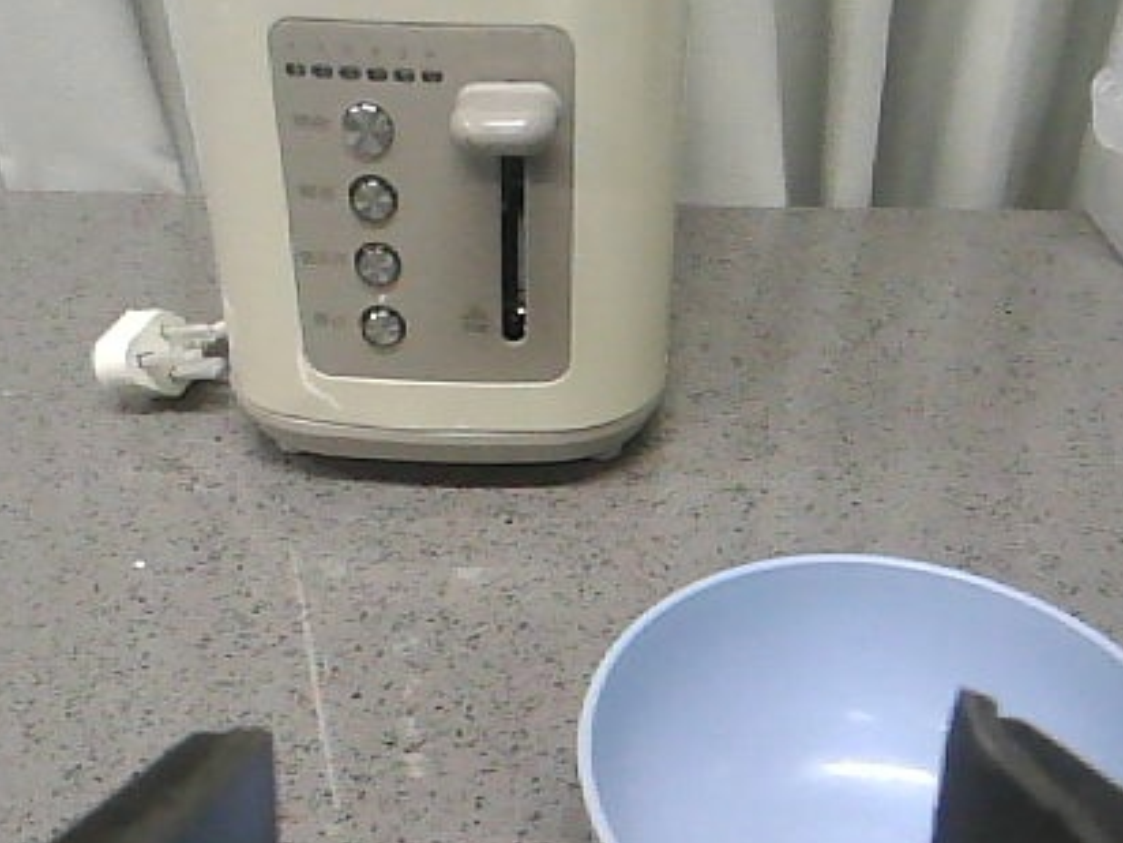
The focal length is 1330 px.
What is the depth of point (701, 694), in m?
0.328
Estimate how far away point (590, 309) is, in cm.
41.2
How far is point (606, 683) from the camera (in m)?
0.294
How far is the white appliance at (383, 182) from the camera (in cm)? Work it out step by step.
Physical size ≈ 13.9 cm
Endpoints: (205, 182), (674, 182)
Size in pixels = 674 - 205 = 469 px
Depth = focal length · physical size / size in pixels = 1330 · 13.9 / 469 = 39.4 cm
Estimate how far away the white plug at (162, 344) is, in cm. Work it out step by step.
Physical size ≈ 3.0 cm
Endpoints: (156, 392), (167, 311)
Size in pixels = √((167 - 156)² + (392 - 311)²) = 82 px
Depth = focal length · physical size / size in pixels = 1330 · 3.0 / 82 = 48.7 cm
